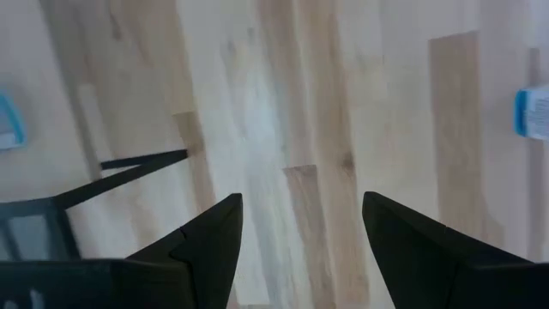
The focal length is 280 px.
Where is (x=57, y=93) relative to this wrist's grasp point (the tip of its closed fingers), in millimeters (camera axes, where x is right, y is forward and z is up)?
(-167, 87, 64)

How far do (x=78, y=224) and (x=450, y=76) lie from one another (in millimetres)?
514

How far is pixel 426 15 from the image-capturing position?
28.0 centimetres

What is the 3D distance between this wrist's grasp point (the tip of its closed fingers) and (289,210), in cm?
24.1

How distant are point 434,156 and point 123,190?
393 millimetres

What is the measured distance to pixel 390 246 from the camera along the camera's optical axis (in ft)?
0.277

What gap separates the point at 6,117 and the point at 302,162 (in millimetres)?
260

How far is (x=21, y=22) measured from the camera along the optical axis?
0.620 feet

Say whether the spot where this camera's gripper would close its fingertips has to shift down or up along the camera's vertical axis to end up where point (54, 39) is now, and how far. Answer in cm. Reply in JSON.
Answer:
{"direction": "up", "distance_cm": 10.1}

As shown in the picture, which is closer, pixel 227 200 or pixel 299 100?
pixel 227 200

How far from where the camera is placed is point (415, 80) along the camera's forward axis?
0.294 metres

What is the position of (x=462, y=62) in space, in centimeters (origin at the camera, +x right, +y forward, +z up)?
(19.2, 28.4, 9.8)

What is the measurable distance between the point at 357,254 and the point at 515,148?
21.0cm

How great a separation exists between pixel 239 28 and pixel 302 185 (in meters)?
0.194

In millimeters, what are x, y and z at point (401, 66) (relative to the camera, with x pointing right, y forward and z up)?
(132, 294, 97)

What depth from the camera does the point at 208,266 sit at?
0.069 metres

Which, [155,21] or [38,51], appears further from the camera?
[155,21]

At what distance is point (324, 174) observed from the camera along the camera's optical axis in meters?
0.330

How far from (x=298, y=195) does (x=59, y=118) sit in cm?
24.3

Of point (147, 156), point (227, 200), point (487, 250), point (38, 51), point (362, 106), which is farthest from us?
point (147, 156)

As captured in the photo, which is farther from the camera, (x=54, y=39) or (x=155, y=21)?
(x=155, y=21)

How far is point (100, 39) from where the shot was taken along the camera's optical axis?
336 mm

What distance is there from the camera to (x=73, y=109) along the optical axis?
20.0 centimetres

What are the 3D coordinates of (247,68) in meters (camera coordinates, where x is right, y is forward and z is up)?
(-0.034, 0.317, 0.102)

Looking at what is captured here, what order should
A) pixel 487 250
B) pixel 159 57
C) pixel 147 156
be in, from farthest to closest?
1. pixel 147 156
2. pixel 159 57
3. pixel 487 250

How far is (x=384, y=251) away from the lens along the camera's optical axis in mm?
88

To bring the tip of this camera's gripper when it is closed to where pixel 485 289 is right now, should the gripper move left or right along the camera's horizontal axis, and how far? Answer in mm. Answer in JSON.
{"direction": "right", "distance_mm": 29}
